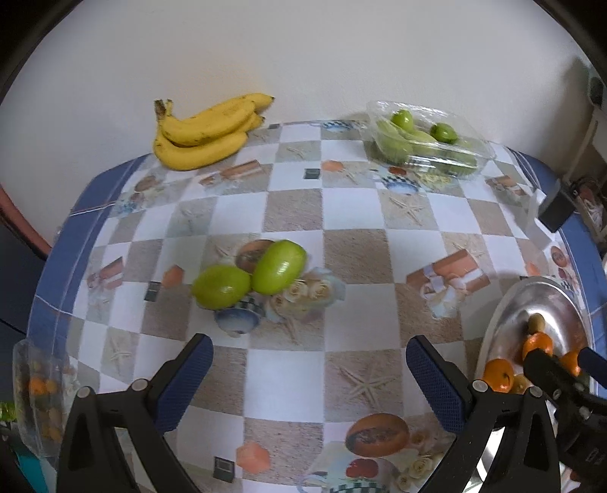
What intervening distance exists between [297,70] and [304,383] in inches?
16.86

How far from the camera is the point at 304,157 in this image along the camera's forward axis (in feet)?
0.990

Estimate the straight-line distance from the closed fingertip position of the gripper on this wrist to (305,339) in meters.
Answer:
0.064

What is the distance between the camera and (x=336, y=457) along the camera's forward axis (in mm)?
137

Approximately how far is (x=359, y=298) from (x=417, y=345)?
0.107 metres

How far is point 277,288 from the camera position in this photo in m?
0.193

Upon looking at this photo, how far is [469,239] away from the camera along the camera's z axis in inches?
8.68

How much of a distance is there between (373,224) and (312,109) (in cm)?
26.2

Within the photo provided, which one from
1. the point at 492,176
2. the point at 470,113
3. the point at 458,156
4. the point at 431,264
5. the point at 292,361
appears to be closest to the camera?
the point at 292,361

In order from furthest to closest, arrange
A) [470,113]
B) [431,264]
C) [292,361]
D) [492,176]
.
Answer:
[470,113] > [492,176] > [431,264] > [292,361]

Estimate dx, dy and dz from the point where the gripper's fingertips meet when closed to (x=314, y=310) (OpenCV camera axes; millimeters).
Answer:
(6, 3, 70)

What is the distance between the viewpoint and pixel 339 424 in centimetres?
15.2

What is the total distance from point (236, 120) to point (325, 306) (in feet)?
0.962

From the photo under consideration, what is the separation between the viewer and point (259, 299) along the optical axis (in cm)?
20.9

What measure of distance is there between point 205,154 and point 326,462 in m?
0.403

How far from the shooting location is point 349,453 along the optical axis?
0.138 meters

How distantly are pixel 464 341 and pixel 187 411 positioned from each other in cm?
26.0

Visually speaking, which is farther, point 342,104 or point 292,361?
point 342,104

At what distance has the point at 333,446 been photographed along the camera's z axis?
0.143 metres

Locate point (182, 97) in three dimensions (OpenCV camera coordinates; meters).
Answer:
(-0.230, -0.313, 0.298)

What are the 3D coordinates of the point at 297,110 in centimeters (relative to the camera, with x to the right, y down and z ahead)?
(-1.7, -27.6, 34.5)

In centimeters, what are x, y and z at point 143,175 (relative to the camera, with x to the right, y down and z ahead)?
(-31.2, -17.5, 33.8)

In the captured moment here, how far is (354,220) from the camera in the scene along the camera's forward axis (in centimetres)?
24.0

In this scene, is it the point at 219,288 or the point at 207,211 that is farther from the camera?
the point at 207,211

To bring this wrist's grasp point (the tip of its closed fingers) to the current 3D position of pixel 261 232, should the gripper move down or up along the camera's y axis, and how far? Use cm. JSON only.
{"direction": "up", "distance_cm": 7.2}

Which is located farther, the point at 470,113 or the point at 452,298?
the point at 470,113

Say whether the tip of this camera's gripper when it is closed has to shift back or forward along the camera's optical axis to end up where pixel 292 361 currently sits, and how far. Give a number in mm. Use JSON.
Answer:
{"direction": "forward", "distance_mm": 50}
